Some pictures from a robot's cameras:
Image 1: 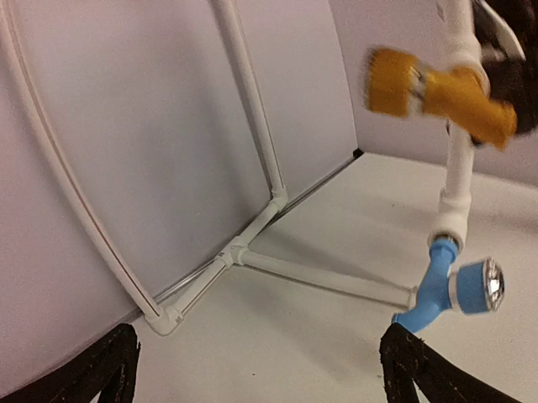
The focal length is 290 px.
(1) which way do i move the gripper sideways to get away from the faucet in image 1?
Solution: left
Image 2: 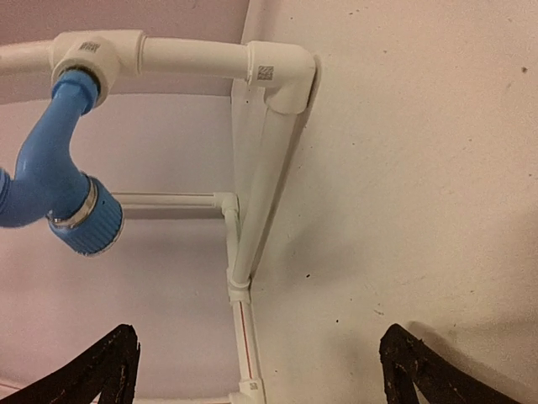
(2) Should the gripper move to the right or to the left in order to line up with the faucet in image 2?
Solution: left
